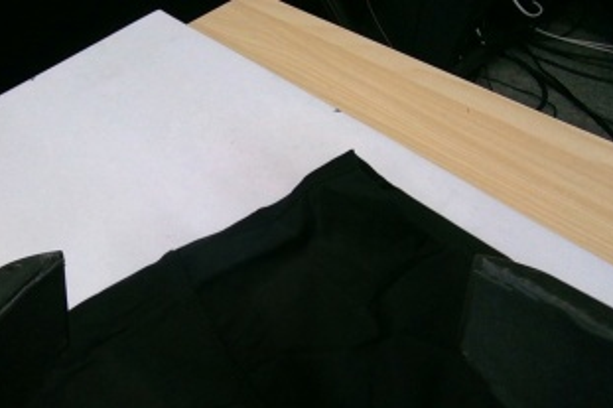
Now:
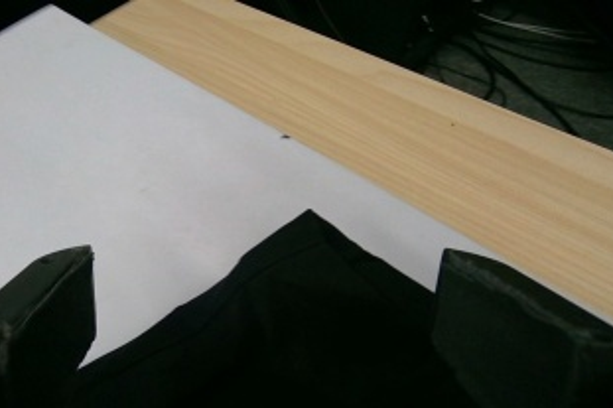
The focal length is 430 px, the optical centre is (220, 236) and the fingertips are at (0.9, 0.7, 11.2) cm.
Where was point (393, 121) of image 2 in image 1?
[421, 104]
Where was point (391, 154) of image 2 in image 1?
[418, 129]
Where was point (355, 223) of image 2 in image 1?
[386, 168]
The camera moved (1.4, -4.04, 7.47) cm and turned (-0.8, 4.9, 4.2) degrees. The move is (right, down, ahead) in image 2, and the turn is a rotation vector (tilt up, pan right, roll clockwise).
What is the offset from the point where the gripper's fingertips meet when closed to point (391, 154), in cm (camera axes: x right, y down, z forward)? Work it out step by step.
Same point in image 1: (418, 129)
Lens distortion: small
With the camera's turn undone = (418, 129) rotated by (0.8, -4.9, -4.2) degrees = (367, 114)
Parallax in y = 114 − 154 = -40 px
Pixels from centre = 114 − 236 = -122 px
Depth = (focal length × move down − pixels from centre × move ahead) / parallax = (430 × (-4.04) − (-122) × 7.47) / (-40) = (-1737.2 − (-911.34)) / (-40) = -825.86 / (-40) = 20.6 cm
Right of the camera = (x − centre x) × depth / focal length = (391 − 220) × 20.6 / 430 = 8.2 cm
Down from the camera = (y − centre y) × depth / focal length = (154 − 236) × 20.6 / 430 = -3.9 cm
Offset = (right, down, depth) − fingertips = (8.2, -3.9, 20.6) − (0.9, 0.7, 11.2) = (7.3, -4.6, 9.4) cm
If I closed now, would that point be between the fingertips? no
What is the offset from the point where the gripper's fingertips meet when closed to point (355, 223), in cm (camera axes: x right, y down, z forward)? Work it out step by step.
Same point in image 1: (386, 168)
Lens distortion: small
With the camera's turn undone = (386, 168) rotated by (0.8, -4.9, -4.2) degrees = (340, 153)
Parallax in y = 153 − 223 = -70 px
Pixels from centre = 153 − 236 = -83 px
Depth = (focal length × move down − pixels from centre × move ahead) / parallax = (430 × (-4.04) − (-83) × 7.47) / (-70) = (-1737.2 − (-620.01)) / (-70) = -1117.19 / (-70) = 16.0 cm
Right of the camera = (x − centre x) × depth / focal length = (355 − 220) × 16.0 / 430 = 5.0 cm
Down from the camera = (y − centre y) × depth / focal length = (223 − 236) × 16.0 / 430 = -0.5 cm
Offset = (right, down, depth) − fingertips = (5.0, -0.5, 16.0) − (0.9, 0.7, 11.2) = (4.1, -1.2, 4.8) cm
If I closed now, would that point be between the fingertips? no
